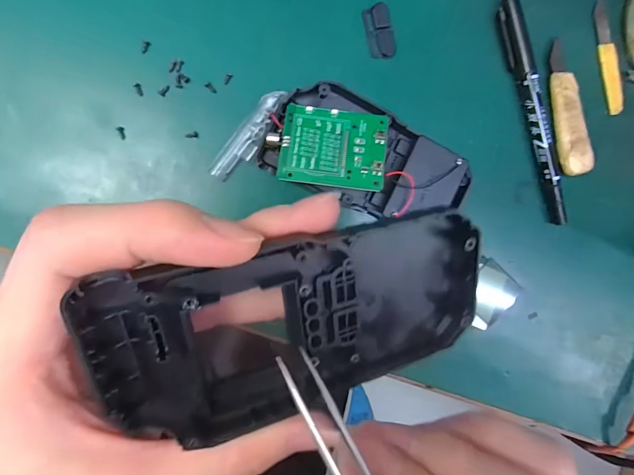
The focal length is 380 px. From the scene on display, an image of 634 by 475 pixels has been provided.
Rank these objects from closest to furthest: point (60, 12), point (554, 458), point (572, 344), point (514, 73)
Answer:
point (554, 458)
point (60, 12)
point (514, 73)
point (572, 344)

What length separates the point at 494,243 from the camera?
0.772ft

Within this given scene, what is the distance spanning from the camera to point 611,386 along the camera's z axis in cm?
25.3

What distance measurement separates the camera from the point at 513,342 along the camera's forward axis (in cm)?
24.1

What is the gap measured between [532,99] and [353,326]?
0.609ft

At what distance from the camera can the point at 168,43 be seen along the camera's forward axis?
200mm

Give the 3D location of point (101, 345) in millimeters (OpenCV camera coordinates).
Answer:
(-53, 26, 93)

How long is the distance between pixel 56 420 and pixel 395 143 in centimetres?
19.4

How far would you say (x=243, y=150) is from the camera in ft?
0.668

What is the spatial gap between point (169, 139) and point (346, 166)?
3.82 inches

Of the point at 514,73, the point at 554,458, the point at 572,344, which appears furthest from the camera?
the point at 572,344

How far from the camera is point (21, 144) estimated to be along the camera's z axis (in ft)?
0.639

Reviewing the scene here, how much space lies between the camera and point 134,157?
201mm

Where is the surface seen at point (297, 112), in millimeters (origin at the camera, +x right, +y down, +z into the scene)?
(-11, -68, 203)

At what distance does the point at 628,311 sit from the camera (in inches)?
9.89

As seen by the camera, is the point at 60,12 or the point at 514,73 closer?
the point at 60,12

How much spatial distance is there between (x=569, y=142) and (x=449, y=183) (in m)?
0.083

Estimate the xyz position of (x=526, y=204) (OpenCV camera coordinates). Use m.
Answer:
(0.131, -0.021, 0.233)

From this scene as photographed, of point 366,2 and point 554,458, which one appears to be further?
point 366,2

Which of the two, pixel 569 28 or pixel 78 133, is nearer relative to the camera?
pixel 78 133

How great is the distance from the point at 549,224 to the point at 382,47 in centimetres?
15.2

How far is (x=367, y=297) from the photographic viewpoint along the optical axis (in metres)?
0.128

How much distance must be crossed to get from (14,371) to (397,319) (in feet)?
0.366
